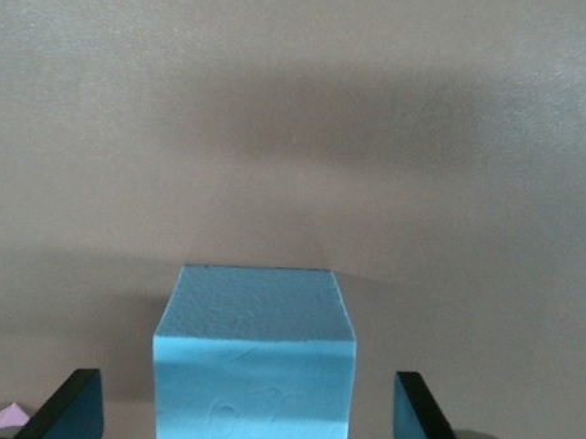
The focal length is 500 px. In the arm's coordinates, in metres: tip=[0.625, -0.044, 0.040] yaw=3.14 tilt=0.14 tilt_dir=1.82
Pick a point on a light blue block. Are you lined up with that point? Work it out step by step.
Light blue block: at (256, 341)
Where the gripper would land: (247, 400)
Gap right in the image ≈ 0.004 m
Gap up in the image ≈ 0.029 m
Image right, in the arm's axes = (cos(yaw), sin(yaw)) = (cos(3.14), sin(3.14)) = (-1.000, 0.002)
Image up, in the arm's axes = (-sin(yaw), cos(yaw)) = (-0.002, -1.000)
Move = gap right × image right + gap up × image up = 0.004 × (-1.000, 0.002) + 0.029 × (-0.002, -1.000) = (-0.004, -0.029) m
Goal = tip + move = (0.625, -0.044) + (-0.004, -0.029) = (0.621, -0.073) m
Length of the move = √((-0.004)² + (-0.029)²) = 0.029 m
Lined up (within 0.02 m)? 0.029 ≥ 0.02, so no
